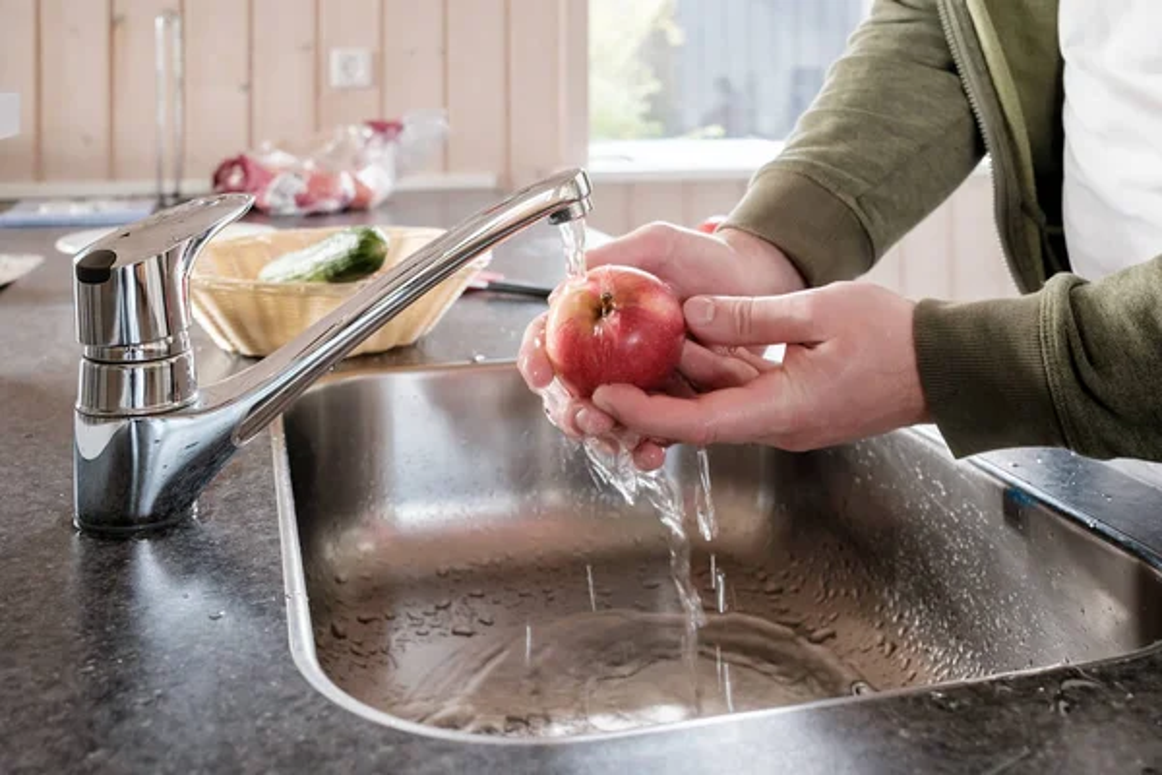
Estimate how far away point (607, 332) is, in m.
0.88
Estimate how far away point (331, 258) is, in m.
1.22
